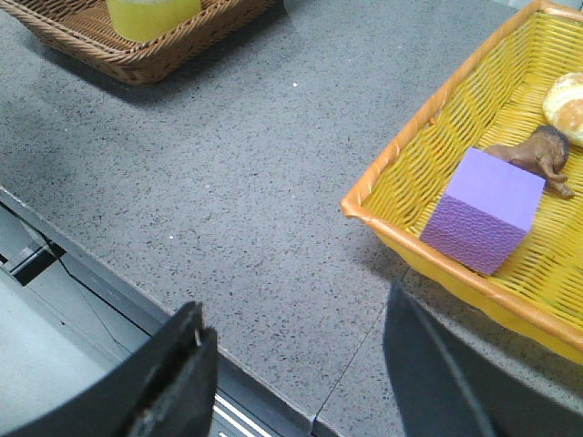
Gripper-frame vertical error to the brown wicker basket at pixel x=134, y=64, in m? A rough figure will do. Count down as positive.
-0.05
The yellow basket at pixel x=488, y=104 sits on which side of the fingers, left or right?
right
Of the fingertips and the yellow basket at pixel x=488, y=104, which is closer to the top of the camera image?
The yellow basket at pixel x=488, y=104.
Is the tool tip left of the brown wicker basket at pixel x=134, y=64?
No.
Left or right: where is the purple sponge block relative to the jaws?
right
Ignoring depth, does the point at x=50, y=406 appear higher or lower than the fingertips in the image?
Lower.
